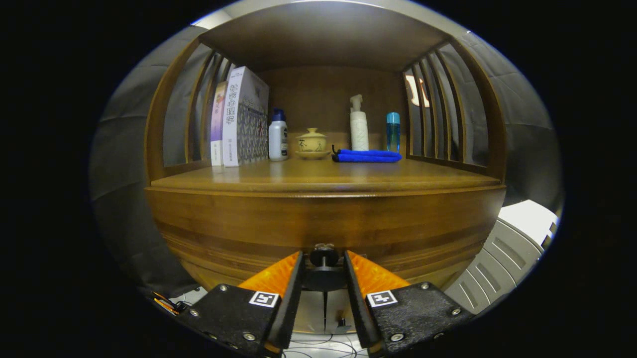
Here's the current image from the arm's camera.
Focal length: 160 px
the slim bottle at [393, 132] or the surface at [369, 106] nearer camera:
The slim bottle at [393, 132].
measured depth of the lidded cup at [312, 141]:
34.7 cm.
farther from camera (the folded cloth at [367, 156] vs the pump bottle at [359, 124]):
The pump bottle.
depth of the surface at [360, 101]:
36.8 cm.
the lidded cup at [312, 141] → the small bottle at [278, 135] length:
7.6 cm.
